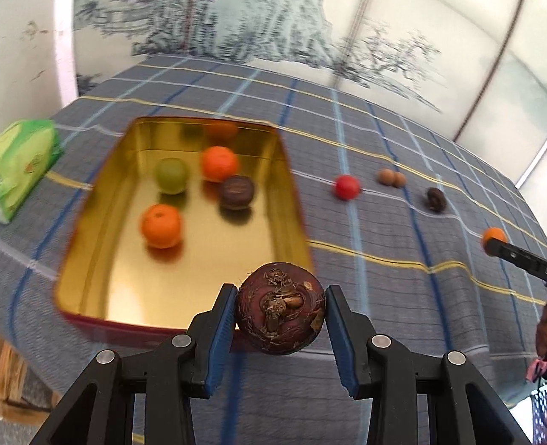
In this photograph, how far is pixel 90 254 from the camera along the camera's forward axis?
18.0 centimetres

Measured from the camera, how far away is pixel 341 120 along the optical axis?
19.43 inches

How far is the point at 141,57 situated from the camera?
2.207 ft

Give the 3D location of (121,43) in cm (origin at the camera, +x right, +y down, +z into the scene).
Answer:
(-52.6, -60.9, 62.2)

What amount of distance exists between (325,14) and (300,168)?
598 mm

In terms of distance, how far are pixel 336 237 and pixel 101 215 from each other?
0.237m

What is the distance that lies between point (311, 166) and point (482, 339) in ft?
1.006

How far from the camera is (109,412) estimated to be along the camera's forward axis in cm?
4.4

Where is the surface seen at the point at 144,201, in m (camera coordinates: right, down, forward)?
(-0.133, -0.021, 0.246)

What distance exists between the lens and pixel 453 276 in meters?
0.245

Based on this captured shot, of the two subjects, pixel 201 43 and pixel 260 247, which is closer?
pixel 260 247

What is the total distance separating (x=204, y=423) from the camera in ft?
0.443

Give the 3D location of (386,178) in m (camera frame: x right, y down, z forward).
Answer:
(0.167, -0.064, 0.357)

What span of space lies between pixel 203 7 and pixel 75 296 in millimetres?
814

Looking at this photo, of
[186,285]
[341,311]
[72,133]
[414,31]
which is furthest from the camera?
[414,31]

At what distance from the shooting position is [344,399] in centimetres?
16.2

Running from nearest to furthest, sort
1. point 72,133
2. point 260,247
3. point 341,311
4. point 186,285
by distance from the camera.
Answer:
point 341,311 → point 186,285 → point 260,247 → point 72,133

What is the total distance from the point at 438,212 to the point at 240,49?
0.711 meters

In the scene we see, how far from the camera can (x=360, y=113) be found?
556 millimetres

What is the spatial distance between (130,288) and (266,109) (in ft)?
1.257

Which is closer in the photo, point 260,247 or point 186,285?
point 186,285

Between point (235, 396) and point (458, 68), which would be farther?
point (458, 68)

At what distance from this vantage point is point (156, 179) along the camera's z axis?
24.0 cm
